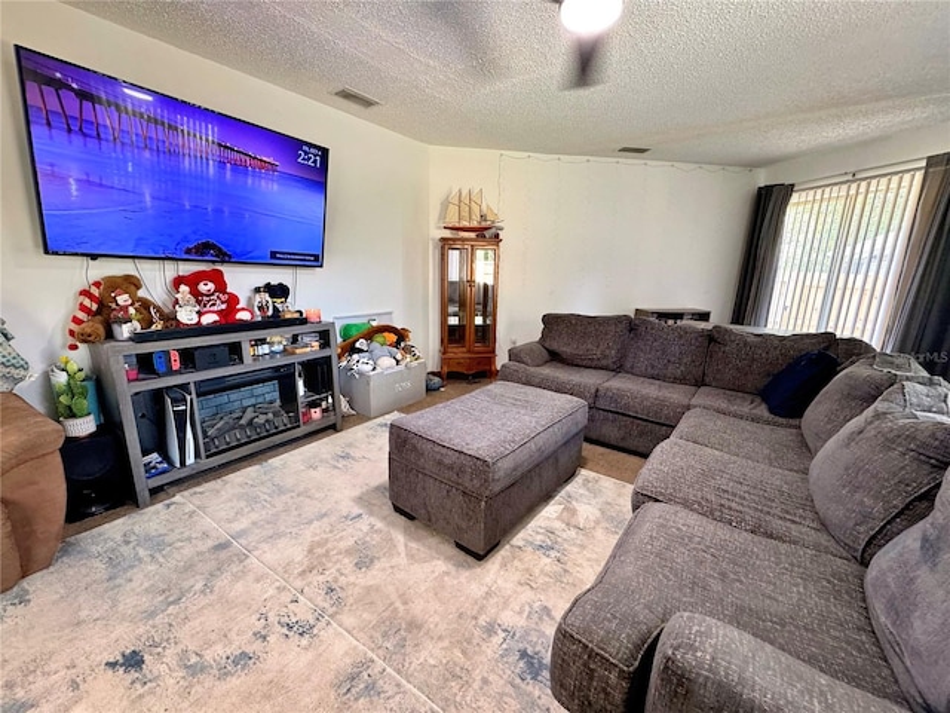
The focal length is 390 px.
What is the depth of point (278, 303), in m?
2.656
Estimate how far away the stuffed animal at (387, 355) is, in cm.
327.7
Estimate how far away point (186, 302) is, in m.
2.148
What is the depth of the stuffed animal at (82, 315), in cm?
193.2
